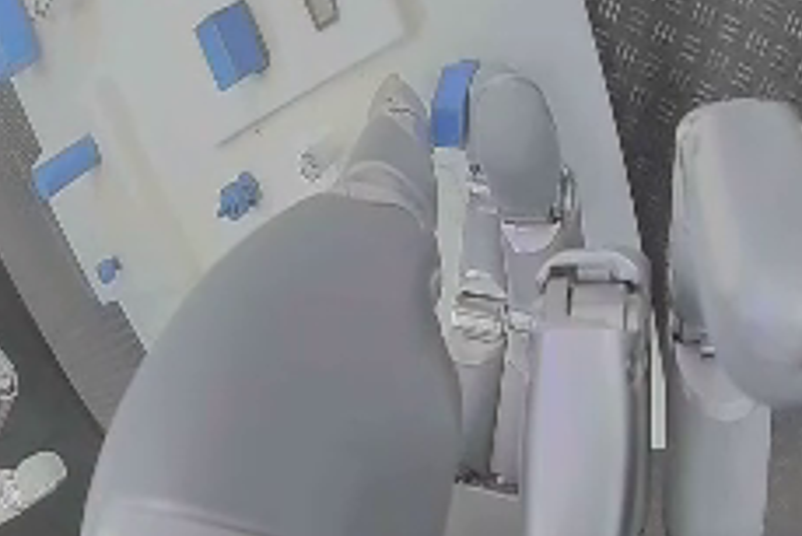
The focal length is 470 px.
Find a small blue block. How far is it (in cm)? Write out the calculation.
Pixel: (236, 47)
Endpoints: (215, 12), (246, 74)
Apparent size = √((246 - 215)² + (74 - 12)²) = 69 px
Actual size ≈ 2.0 cm
Depth = focal length × actual size / apparent size = 470 × 2.0 / 69 = 13.6 cm
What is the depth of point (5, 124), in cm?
32.2
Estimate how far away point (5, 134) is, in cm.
33.0
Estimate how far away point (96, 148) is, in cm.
22.7
